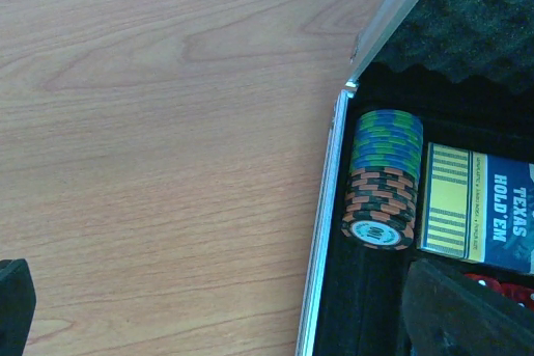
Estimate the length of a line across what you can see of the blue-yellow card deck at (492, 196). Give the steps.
Real span ≈ 6.4 cm
Edges: (479, 262), (500, 157)
Span in pixels = √((500 - 479)² + (262 - 157)²) = 107 px
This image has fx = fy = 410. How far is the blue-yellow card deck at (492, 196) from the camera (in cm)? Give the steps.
Distance from the camera = focal length · real span / span in pixels = 410 · 6.4 / 107 = 24.5 cm
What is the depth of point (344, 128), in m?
0.250
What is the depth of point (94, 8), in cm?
32.4
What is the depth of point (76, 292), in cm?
25.2
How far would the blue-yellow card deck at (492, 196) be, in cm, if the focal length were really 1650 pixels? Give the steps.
Distance from the camera = focal length · real span / span in pixels = 1650 · 6.4 / 107 = 98.7 cm
